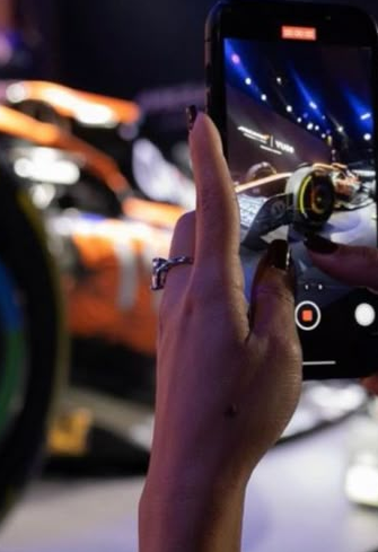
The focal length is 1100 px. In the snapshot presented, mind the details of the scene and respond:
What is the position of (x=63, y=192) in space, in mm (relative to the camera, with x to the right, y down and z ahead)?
(-244, -163, 2125)

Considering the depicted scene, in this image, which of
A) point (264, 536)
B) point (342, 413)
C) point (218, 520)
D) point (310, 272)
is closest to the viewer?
point (218, 520)

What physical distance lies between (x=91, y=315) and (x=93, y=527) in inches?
20.8

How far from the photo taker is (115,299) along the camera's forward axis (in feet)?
6.87

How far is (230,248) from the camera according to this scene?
0.52m

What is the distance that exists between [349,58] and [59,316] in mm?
965

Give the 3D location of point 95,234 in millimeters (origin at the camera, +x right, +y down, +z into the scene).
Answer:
(-177, -79, 2068)

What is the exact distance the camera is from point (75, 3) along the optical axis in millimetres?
5018

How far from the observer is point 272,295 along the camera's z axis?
0.54 metres

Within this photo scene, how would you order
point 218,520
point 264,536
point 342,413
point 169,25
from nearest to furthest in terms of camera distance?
point 218,520, point 264,536, point 342,413, point 169,25

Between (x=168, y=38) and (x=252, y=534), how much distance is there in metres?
3.53

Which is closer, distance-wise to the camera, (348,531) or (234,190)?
(234,190)

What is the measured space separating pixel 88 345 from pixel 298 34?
60.1 inches

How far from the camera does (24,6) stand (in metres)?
3.10

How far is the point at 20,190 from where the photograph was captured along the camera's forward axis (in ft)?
4.91

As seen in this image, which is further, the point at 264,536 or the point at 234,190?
the point at 264,536

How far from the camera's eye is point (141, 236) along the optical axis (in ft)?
6.94

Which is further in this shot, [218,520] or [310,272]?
[310,272]

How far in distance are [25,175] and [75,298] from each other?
25 centimetres

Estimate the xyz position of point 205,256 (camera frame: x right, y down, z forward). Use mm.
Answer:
(8, -9, 523)

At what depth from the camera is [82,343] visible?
2.13m

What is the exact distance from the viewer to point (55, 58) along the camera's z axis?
4.97 metres

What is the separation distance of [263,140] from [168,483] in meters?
0.20
